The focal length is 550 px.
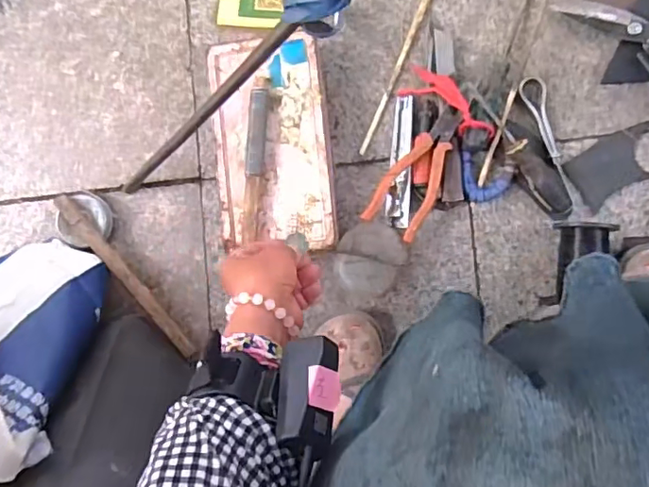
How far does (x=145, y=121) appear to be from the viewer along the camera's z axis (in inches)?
23.94

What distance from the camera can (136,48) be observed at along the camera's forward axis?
0.609m

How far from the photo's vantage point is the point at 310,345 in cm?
33.8

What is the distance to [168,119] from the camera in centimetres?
60.9

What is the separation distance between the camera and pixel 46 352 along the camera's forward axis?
47.6cm

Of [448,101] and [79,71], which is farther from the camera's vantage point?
[79,71]

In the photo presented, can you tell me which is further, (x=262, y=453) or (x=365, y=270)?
(x=365, y=270)

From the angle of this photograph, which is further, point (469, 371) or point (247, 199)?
point (247, 199)

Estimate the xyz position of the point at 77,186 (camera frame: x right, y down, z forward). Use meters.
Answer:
(-0.285, -0.066, 0.624)

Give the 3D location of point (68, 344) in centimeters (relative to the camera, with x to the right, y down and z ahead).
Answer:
(-23.7, 9.4, 50.1)

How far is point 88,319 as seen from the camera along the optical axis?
53.9cm

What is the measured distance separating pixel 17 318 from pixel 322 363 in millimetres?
327

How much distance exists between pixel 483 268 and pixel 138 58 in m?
0.444

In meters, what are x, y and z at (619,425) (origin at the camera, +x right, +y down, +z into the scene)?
(0.098, 0.060, 0.186)

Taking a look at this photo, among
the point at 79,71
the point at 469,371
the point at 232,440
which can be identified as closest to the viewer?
the point at 469,371

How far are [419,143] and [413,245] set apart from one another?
0.106 metres

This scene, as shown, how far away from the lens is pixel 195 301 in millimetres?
602

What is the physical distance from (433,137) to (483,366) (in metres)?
0.352

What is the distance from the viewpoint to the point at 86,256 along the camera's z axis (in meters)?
0.582

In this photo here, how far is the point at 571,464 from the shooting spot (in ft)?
0.603

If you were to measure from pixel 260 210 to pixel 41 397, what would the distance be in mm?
253

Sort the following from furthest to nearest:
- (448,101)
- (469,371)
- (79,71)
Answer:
(79,71) > (448,101) > (469,371)

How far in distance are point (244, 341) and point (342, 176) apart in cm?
27.8
